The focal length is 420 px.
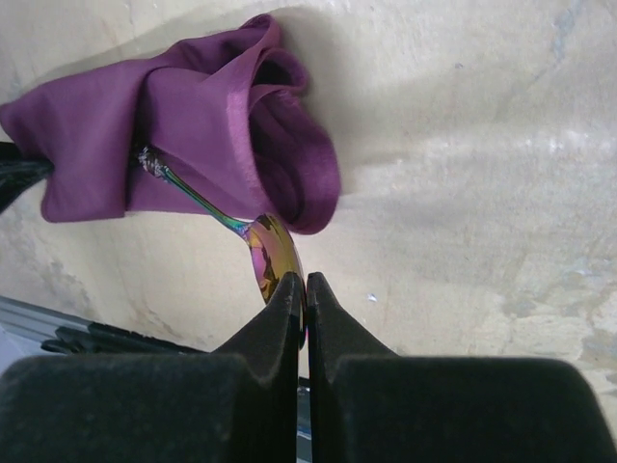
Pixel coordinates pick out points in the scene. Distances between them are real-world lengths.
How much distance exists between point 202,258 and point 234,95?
0.168 m

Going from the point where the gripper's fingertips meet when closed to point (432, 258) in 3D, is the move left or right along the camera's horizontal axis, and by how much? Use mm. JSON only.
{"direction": "right", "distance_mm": 66}

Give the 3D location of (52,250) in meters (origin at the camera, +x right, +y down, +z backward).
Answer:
(-0.259, 0.019, -0.421)

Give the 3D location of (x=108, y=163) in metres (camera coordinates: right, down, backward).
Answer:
(-0.121, -0.041, -0.253)

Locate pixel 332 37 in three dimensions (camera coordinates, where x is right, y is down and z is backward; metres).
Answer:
(0.010, -0.084, -0.181)

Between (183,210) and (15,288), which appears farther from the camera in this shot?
(15,288)

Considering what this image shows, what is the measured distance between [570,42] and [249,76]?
11.7 cm

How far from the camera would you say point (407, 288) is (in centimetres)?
23.8

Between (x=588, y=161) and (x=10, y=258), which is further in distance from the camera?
(x=10, y=258)

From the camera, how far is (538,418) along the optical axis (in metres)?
0.030

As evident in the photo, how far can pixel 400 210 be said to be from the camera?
8.36 inches

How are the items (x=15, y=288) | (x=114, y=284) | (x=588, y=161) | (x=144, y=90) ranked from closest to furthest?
1. (x=588, y=161)
2. (x=144, y=90)
3. (x=114, y=284)
4. (x=15, y=288)

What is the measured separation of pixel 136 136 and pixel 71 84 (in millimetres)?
49

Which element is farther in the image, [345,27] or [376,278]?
[376,278]

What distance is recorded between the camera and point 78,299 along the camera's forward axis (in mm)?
460

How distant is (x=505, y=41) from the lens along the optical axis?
0.153 metres

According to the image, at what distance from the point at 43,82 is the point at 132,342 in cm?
27.1

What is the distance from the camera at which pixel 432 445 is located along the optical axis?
0.029 metres

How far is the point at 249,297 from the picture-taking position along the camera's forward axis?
0.311 m

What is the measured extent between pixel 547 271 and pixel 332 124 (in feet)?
0.402

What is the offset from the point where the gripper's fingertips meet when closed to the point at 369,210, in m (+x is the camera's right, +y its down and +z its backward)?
(0.034, -0.029, -0.071)

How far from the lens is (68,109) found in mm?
258

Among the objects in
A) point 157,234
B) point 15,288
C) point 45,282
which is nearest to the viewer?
point 157,234

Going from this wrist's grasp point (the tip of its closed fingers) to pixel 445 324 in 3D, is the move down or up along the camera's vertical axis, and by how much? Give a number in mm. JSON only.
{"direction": "down", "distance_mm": 36}

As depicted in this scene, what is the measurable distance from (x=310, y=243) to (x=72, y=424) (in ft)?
0.733

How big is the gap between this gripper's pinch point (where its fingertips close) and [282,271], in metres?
0.012

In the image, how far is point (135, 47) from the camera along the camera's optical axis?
234 millimetres
